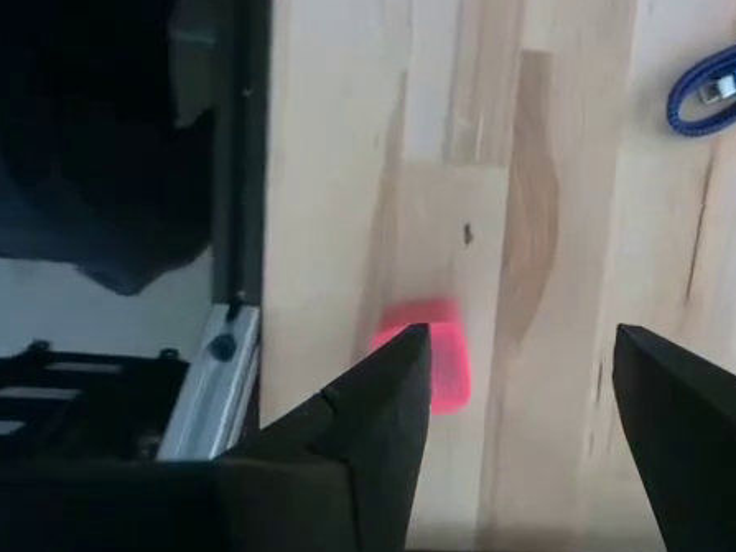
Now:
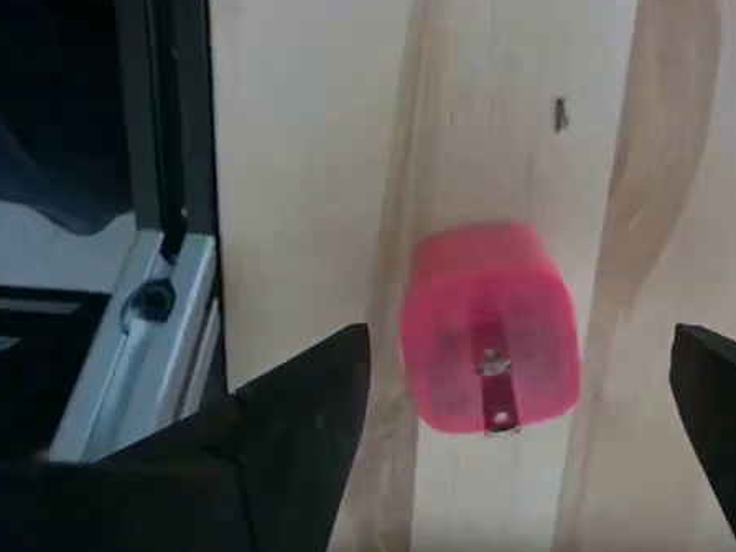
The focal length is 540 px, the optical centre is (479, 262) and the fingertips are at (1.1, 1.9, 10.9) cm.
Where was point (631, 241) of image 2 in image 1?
[515, 308]
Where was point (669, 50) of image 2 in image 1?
[530, 197]
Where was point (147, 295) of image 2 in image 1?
[217, 344]
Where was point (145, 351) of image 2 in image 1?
[216, 381]
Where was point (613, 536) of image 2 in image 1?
[518, 512]
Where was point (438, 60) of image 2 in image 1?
[396, 204]
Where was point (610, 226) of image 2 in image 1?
[501, 299]
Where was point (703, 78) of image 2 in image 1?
[551, 213]
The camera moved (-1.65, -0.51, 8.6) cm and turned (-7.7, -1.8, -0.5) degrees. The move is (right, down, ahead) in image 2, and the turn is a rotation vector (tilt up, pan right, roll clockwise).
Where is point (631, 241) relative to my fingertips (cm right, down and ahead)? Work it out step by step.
Same point in image 1: (515, 308)
Lens distortion: small
With the camera's turn undone = (515, 308) rotated by (7.7, 1.8, 0.5) degrees = (532, 236)
Parallax in x = 532 - 631 = -99 px
Pixels from centre = 532 - 479 = 53 px
Depth = (focal length · move right - pixels from centre · move ahead) / parallax = (540 · (-1.65) - 53 · 8.6) / (-99) = (-891 - 455.8) / (-99) = -1346.8 / (-99) = 13.6 cm
Right of the camera = (x - centre x) · depth / focal length = (631 - 479) · 13.6 / 540 = 3.8 cm
Down from the camera = (y - centre y) · depth / focal length = (241 - 262) · 13.6 / 540 = -0.5 cm
From the fingertips = (right, down, depth) - fingertips = (3.8, -0.5, 13.6) - (1.1, 1.9, 10.9) = (2.7, -2.4, 2.7) cm
Between the fingers? no
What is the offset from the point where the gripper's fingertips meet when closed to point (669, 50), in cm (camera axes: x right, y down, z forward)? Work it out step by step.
Same point in image 1: (530, 197)
Lens distortion: small
With the camera's turn undone = (530, 197) rotated by (7.7, 1.8, 0.5) degrees = (550, 122)
Parallax in x = 550 - 669 = -119 px
Pixels from centre = 550 - 479 = 71 px
Depth = (focal length · move right - pixels from centre · move ahead) / parallax = (540 · (-1.65) - 71 · 8.6) / (-119) = (-891 - 610.6) / (-119) = -1501.6 / (-119) = 12.6 cm
Right of the camera = (x - centre x) · depth / focal length = (669 - 479) · 12.6 / 540 = 4.4 cm
Down from the camera = (y - centre y) · depth / focal length = (50 - 262) · 12.6 / 540 = -4.9 cm
From the fingertips = (right, down, depth) - fingertips = (4.4, -4.9, 12.6) - (1.1, 1.9, 10.9) = (3.3, -6.8, 1.7) cm
Between the fingers? no
